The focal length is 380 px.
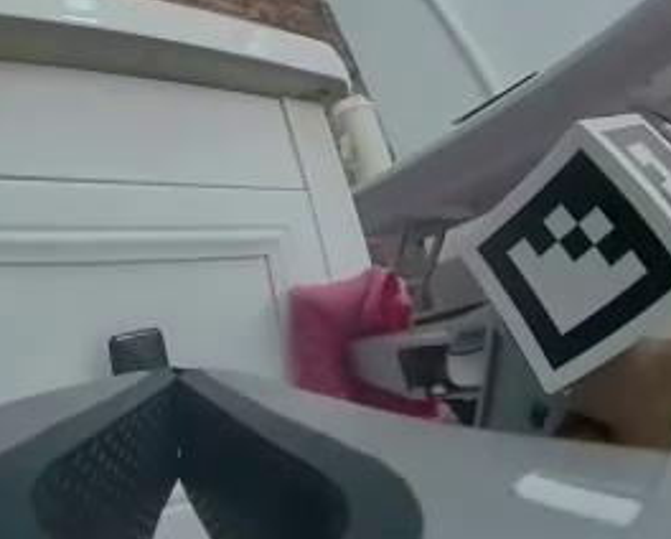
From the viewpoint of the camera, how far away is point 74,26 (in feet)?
0.56

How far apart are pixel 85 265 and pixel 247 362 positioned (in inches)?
4.66

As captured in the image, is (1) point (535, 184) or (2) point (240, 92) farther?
(2) point (240, 92)

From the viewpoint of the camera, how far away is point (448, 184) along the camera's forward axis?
63.4 centimetres

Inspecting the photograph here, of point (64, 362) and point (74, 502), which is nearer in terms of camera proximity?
point (74, 502)

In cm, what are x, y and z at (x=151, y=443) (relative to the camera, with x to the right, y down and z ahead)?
(-4.4, 4.8, 9.2)

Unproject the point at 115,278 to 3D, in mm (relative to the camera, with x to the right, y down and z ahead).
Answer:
(-122, 9, 196)

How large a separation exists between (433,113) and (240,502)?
1.31 m

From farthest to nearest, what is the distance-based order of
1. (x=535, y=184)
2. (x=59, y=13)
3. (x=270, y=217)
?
(x=270, y=217)
(x=59, y=13)
(x=535, y=184)

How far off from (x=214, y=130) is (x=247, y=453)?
24.4cm

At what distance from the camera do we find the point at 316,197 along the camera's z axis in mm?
320

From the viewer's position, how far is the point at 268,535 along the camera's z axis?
0.281 ft

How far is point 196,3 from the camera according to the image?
948mm

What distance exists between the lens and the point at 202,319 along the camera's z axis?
230 mm

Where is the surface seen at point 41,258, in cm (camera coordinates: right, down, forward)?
(-15.4, 0.0, 16.6)

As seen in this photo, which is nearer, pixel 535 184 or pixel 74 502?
pixel 74 502

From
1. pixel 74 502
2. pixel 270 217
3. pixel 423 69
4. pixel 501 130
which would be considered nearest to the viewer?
pixel 74 502

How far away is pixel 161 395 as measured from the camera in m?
0.10

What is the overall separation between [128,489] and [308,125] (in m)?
0.32

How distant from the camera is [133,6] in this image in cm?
20.3

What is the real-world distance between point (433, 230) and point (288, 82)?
699mm

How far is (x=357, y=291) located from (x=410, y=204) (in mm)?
491

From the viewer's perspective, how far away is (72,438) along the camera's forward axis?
2.48 inches
